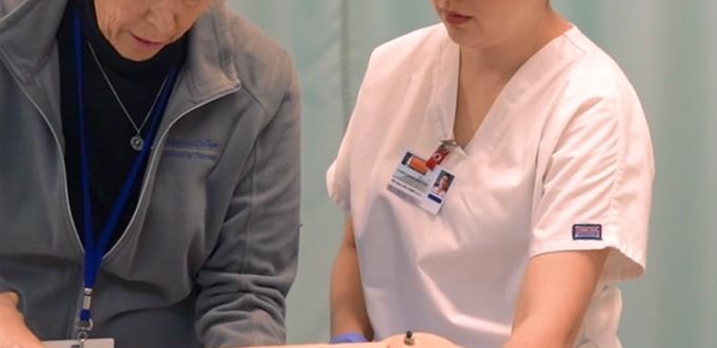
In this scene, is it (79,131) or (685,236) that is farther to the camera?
(685,236)

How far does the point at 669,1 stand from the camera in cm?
312

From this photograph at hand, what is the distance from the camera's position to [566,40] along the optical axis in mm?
1950

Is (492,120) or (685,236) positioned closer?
(492,120)

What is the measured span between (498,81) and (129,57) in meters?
0.51

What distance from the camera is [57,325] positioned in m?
1.84

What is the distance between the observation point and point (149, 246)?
1803 millimetres

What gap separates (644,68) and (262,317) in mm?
1577

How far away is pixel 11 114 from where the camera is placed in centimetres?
176

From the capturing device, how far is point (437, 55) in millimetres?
2054

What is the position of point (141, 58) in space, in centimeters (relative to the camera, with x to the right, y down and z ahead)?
(-27, -14, 178)

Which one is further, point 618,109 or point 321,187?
point 321,187

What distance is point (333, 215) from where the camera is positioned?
10.9 feet

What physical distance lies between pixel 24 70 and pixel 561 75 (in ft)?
2.27

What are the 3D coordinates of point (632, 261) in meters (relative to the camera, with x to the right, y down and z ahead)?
(0.35, 0.11, 1.82)

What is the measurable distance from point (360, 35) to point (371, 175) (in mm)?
1324

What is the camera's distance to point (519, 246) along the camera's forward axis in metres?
1.90

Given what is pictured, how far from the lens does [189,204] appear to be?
179cm

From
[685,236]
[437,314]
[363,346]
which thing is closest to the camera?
[363,346]

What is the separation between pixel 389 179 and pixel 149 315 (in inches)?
14.7

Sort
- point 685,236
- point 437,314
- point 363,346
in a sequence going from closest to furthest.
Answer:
1. point 363,346
2. point 437,314
3. point 685,236

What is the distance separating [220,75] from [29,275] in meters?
0.35

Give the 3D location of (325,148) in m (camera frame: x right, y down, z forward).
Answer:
(-0.08, -0.06, 3.31)
